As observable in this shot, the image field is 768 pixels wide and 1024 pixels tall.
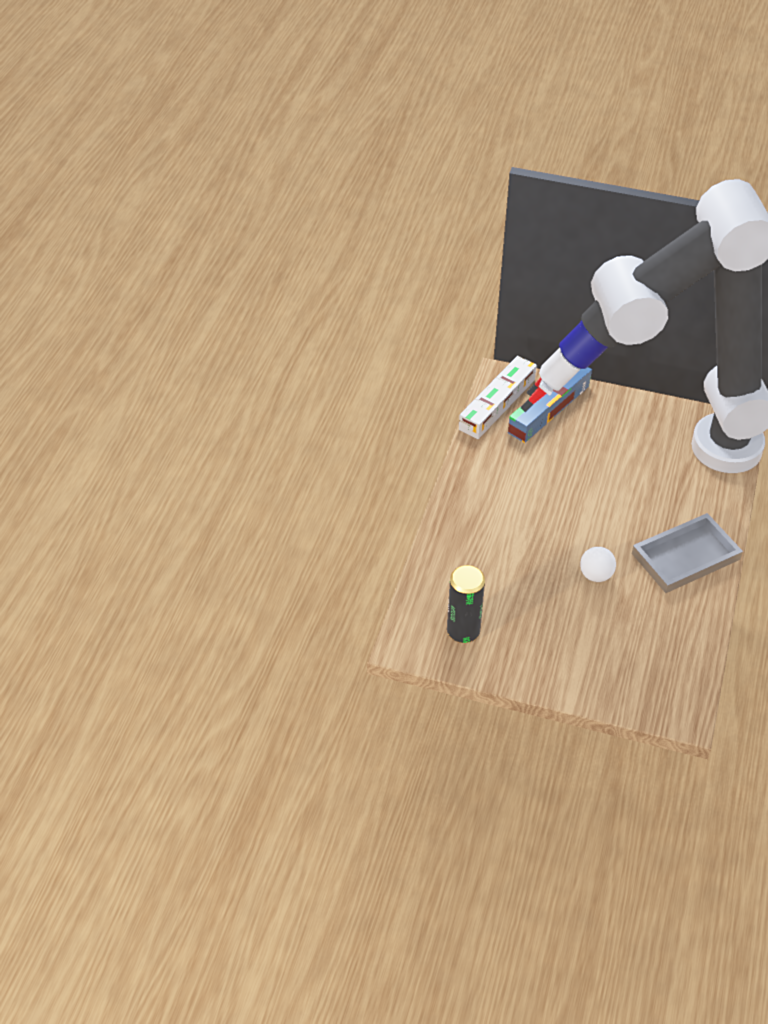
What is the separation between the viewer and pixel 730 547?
2.32 meters

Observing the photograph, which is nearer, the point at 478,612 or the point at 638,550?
the point at 478,612

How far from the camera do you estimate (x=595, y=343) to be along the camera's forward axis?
7.236 feet

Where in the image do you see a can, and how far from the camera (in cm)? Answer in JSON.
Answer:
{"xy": [465, 604], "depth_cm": 213.0}

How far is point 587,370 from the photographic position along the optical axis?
8.407 ft

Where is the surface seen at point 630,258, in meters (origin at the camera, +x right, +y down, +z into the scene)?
(0.380, -0.391, 2.182)

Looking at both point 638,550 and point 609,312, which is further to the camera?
point 638,550

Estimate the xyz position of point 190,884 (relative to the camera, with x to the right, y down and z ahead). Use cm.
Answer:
(-38.5, 74.1, 281.4)

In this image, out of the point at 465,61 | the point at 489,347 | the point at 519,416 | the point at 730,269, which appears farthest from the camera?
the point at 465,61

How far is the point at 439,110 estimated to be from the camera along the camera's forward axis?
15.261 ft

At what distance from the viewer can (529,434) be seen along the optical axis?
2.49 m

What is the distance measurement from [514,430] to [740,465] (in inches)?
15.50

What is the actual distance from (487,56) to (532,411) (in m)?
2.76

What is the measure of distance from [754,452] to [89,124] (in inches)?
114.63

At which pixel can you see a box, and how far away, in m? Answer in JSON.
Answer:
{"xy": [497, 397], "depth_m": 2.522}

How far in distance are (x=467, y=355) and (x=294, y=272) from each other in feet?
1.97

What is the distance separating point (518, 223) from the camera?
8.554 feet

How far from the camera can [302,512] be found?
347.3 centimetres

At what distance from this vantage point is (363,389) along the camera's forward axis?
376.6cm
